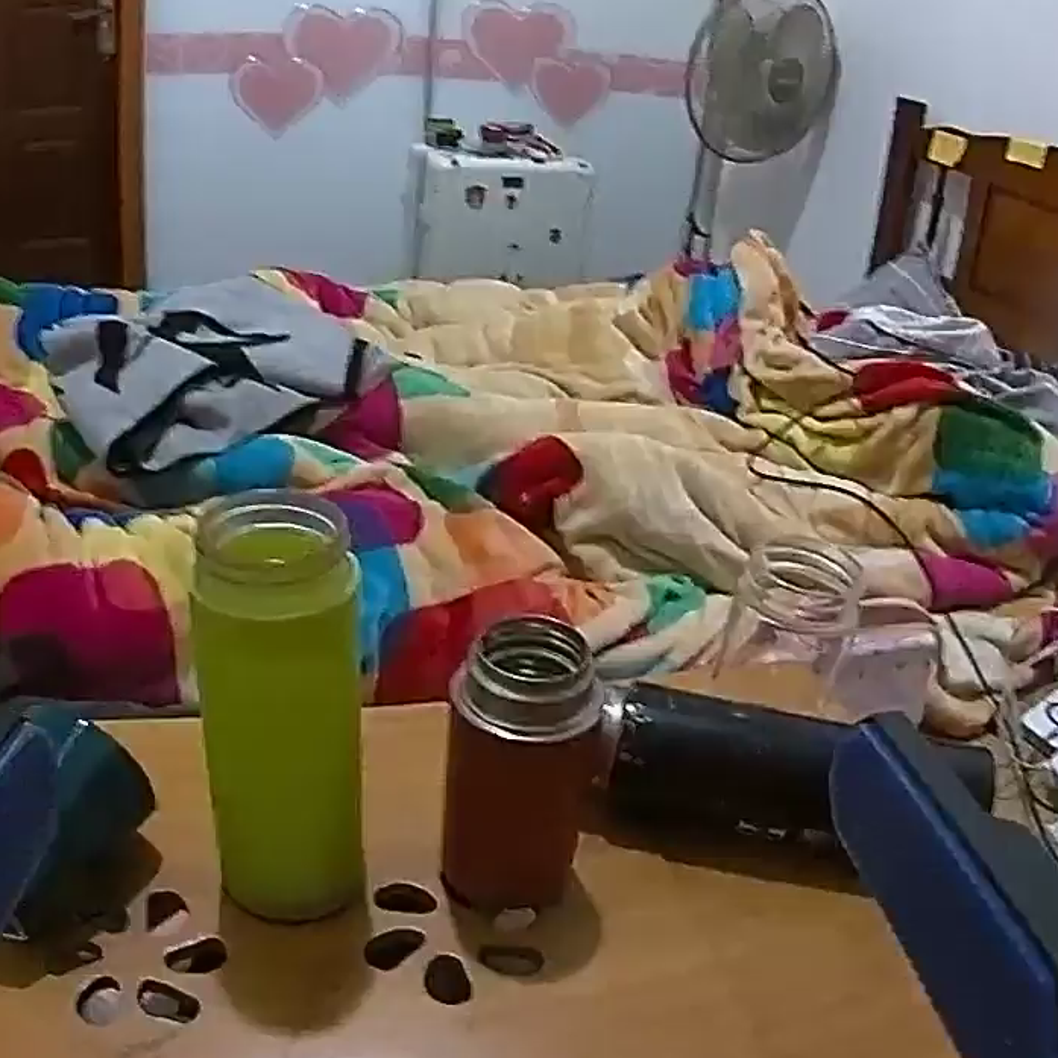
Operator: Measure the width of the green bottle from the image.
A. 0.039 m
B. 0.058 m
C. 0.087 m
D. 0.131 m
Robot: B
